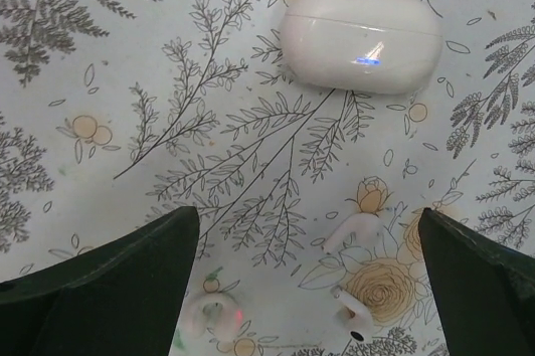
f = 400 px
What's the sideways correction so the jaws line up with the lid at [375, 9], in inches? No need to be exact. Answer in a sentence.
Lining my fingers up with the lid at [375, 9] takes a sideways move of 1 in right.
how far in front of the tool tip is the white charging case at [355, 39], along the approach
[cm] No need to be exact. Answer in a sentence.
Along where the gripper points, the separation between its tips and the white charging case at [355, 39] is 5 cm.
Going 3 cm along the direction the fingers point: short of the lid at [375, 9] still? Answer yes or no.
Yes.
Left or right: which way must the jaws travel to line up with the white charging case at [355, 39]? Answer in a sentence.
The lateral correction needed for the white charging case at [355, 39] is to the right.
